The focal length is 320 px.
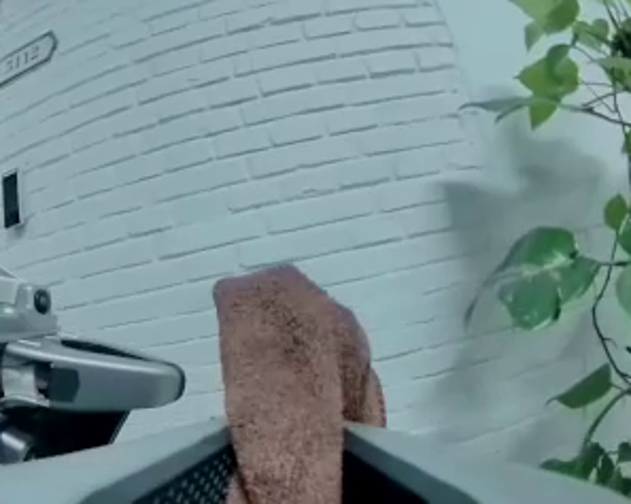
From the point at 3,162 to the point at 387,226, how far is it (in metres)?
1.058

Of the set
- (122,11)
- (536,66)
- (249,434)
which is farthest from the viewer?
(122,11)

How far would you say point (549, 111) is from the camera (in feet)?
1.918

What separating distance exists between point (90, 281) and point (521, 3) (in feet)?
3.905

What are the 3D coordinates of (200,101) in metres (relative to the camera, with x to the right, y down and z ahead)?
(-0.264, -0.355, 0.682)

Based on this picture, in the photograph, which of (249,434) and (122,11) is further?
(122,11)

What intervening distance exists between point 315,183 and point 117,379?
1.934ft

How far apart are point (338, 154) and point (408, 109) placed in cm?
20.1

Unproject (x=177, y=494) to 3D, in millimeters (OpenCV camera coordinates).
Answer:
(-32, 58, 61)

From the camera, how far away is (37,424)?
0.479 ft

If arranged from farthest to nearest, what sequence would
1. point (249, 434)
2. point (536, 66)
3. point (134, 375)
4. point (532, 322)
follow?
point (536, 66)
point (532, 322)
point (134, 375)
point (249, 434)

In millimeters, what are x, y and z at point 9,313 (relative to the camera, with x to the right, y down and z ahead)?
(-184, 37, 144)

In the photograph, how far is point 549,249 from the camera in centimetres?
46.6

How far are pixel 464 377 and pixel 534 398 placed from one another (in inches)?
9.02

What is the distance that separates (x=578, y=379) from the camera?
2.330ft

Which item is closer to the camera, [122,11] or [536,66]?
[536,66]

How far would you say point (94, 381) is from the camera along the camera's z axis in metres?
0.146

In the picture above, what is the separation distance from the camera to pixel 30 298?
17.4 centimetres

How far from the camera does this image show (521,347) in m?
0.703

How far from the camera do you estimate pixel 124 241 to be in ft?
2.199

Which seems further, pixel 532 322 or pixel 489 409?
pixel 489 409

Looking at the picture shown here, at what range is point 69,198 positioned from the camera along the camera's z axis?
0.665 metres

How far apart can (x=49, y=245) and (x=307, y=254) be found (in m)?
0.654
